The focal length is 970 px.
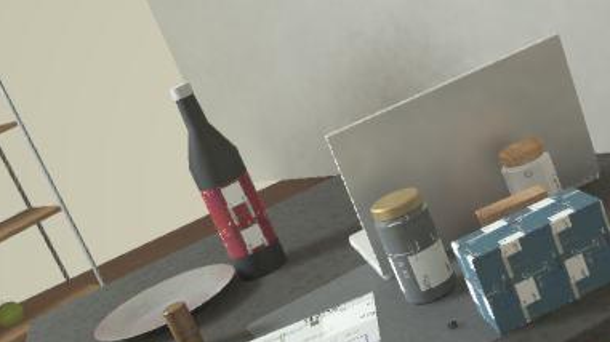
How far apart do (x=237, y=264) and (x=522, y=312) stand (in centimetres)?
60.6

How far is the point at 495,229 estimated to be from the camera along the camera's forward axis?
0.97 metres

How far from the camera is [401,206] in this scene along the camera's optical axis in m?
1.05

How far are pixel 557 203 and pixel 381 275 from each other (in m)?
0.32

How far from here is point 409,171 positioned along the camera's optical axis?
3.864ft

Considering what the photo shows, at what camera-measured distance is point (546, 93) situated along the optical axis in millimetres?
1190

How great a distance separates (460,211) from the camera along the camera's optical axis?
3.952 ft

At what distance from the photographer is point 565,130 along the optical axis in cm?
120.8

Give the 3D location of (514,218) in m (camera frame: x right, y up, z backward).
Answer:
(0.214, -0.048, -0.973)

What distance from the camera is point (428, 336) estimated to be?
1003mm

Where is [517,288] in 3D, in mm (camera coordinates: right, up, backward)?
(207, -115, -926)

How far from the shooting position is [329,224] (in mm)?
1562

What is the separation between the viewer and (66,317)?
1.69m

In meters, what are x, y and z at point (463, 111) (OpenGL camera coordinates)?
(0.193, 0.073, -1.173)
